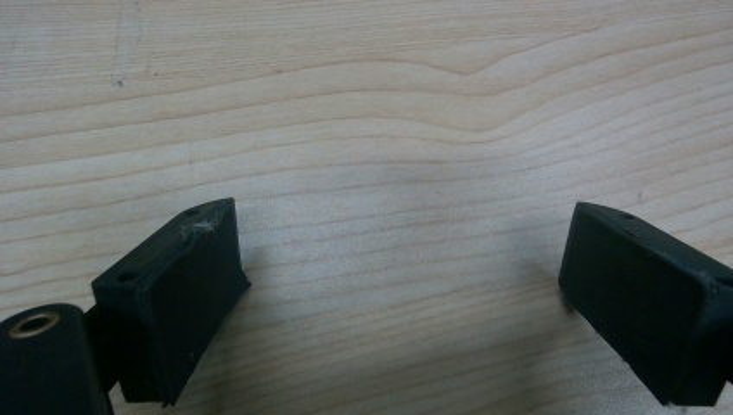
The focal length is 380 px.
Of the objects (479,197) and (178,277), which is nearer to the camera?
(178,277)

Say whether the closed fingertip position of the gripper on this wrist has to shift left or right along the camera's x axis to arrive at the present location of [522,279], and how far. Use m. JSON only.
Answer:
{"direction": "right", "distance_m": 0.031}

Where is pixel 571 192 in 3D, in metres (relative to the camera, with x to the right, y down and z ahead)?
(0.061, -0.004, 0.109)

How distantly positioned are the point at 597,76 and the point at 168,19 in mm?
158

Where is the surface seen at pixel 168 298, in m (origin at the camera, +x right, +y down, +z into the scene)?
(-0.033, 0.015, 0.062)

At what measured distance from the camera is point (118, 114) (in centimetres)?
12.0

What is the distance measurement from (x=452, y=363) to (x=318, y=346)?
32mm

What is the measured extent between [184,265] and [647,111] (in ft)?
0.473

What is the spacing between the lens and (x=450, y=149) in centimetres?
11.6

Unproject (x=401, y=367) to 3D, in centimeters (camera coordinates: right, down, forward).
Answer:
(0.9, 3.8, 8.9)

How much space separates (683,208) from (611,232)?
56mm

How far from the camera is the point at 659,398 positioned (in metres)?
0.064

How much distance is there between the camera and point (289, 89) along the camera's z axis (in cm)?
12.6

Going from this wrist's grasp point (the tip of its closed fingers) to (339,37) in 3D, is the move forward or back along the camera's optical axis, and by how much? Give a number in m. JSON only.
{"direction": "forward", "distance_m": 0.025}

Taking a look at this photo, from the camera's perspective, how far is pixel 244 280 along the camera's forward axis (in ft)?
0.314

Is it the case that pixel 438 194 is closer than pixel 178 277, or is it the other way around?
pixel 178 277

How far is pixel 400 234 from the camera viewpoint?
10.4cm

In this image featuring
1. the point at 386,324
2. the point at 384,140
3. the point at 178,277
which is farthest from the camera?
the point at 384,140

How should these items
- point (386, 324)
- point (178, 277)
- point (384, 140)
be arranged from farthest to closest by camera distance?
point (384, 140) → point (386, 324) → point (178, 277)

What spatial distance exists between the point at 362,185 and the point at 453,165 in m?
0.029

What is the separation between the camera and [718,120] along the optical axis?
0.121m

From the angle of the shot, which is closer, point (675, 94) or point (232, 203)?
point (232, 203)

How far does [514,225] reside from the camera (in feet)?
0.344

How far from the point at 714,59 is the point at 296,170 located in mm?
153

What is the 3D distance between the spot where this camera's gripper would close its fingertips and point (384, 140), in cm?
2.8

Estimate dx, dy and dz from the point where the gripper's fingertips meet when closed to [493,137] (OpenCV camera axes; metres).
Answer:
(0.030, -0.029, 0.006)

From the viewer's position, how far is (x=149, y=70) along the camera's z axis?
12.9 centimetres
